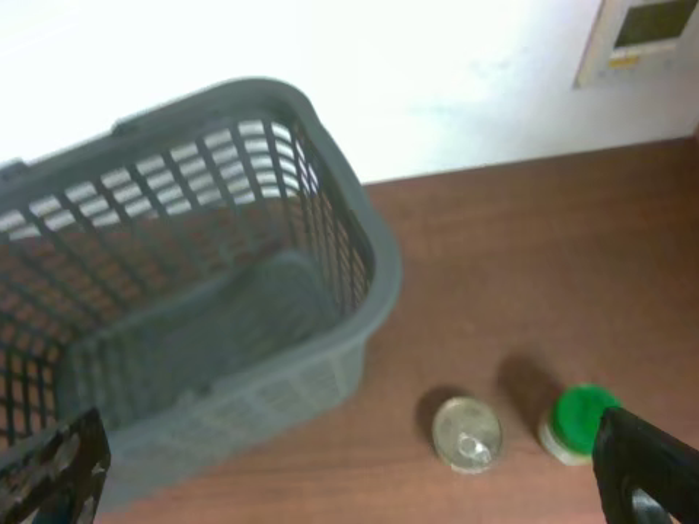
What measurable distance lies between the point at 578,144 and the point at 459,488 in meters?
0.530

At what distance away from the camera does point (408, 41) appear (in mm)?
540

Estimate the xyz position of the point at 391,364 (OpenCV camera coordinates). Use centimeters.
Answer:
(5.2, 12.8, 59.0)

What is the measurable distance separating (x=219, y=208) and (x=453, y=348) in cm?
33.4

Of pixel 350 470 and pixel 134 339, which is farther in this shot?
pixel 134 339

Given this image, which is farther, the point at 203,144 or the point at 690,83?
the point at 690,83

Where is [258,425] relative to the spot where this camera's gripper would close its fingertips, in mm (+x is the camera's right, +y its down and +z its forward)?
(-89, 124, 363)

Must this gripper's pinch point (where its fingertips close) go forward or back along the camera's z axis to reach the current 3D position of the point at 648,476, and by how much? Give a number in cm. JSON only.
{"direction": "back", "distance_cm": 2.3}

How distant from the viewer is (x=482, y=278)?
63.7 cm

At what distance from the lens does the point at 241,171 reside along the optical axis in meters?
0.533

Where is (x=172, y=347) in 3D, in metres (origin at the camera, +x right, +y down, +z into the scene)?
(-0.225, 0.108, 0.602)

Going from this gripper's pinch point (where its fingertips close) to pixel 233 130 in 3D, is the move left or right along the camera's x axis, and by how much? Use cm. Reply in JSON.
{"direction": "left", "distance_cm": 11.9}

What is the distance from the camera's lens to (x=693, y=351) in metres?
0.557

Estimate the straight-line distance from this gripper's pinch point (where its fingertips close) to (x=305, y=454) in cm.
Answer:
49.1

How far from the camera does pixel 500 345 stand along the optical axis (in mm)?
587

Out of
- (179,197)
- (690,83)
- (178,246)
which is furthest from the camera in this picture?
(690,83)

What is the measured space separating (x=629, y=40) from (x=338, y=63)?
35.2 cm

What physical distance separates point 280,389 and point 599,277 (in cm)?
46.6

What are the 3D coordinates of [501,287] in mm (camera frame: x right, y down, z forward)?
(203, 34, 628)

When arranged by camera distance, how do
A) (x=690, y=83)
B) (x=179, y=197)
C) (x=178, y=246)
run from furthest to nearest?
(x=690, y=83), (x=178, y=246), (x=179, y=197)

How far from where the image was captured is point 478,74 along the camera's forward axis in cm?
58.9

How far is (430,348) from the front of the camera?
59.4 cm

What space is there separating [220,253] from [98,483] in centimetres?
55.2

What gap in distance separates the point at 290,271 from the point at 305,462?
240mm

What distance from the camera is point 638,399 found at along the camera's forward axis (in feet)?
1.763

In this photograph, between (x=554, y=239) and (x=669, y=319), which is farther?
(x=554, y=239)

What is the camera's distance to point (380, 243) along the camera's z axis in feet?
1.145
